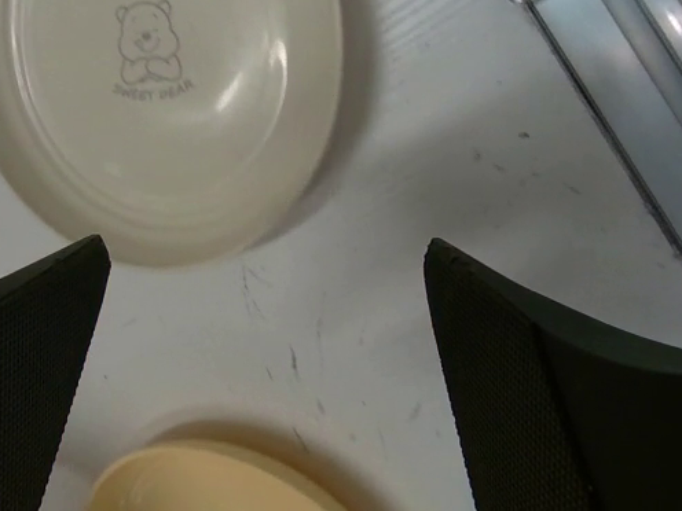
Is the cream plate near (x=147, y=26) to the gripper's left or to its right?
Left

From the fingertips, how far forward (along the gripper axis) is the cream plate near (x=147, y=26)?
5.2 inches

